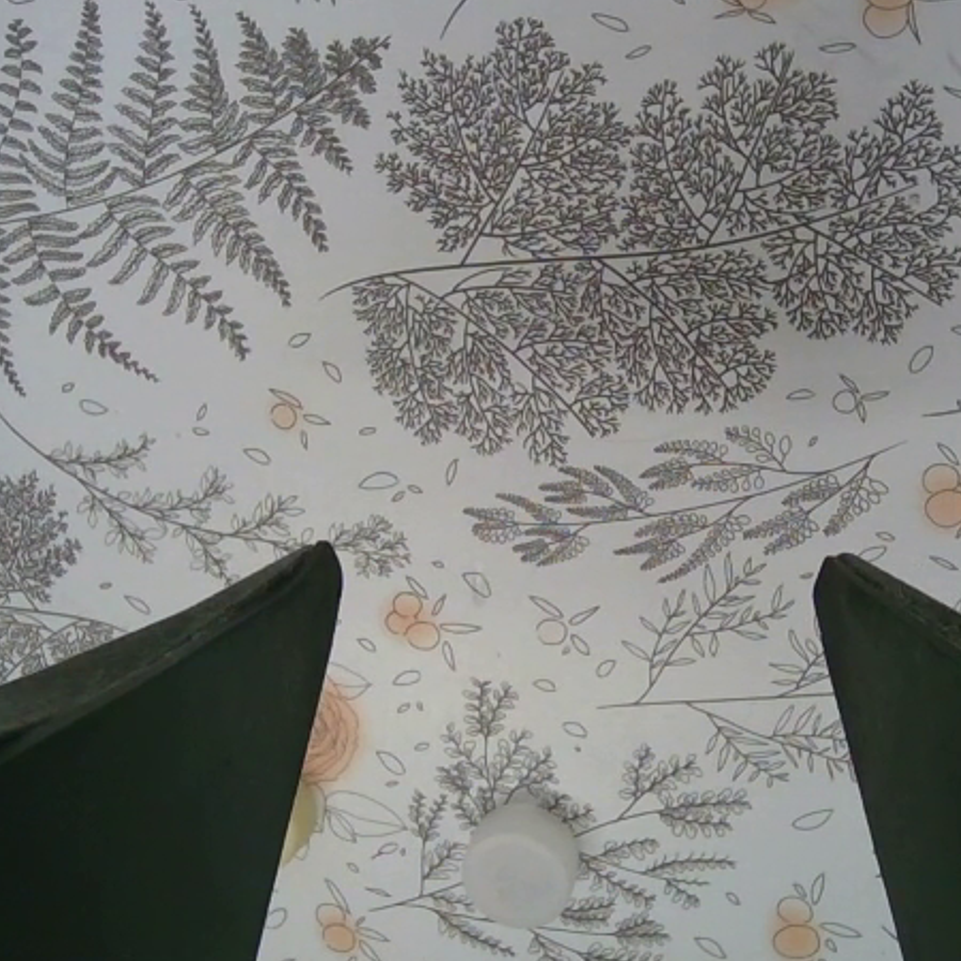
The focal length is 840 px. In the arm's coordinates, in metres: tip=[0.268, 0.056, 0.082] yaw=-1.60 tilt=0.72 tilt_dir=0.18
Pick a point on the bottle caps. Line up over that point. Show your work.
Bottle caps: at (522, 863)
Spot straight below the gripper: (628, 486)
Offset right in the image ≈ -0.027 m
Offset up in the image ≈ -0.106 m
Image right, in the arm's axes = (cos(yaw), sin(yaw)) = (cos(-1.60), sin(-1.60)) = (-0.029, -1.000)
Image up, in the arm's axes = (-sin(yaw), cos(yaw)) = (1.000, -0.029)
Move = offset right · image right + offset up · image up = -0.027 · (-0.029, -1.000) + (-0.106) · (1.000, -0.029) = (-0.105, 0.030) m
Target = tip + move = (0.268, 0.056) + (-0.105, 0.030) = (0.163, 0.086) m
Length of the move = √((-0.105)² + 0.030²) = 0.109 m
Lined up to begin with (within 0.02 m)? 0.109 ≥ 0.02, so no
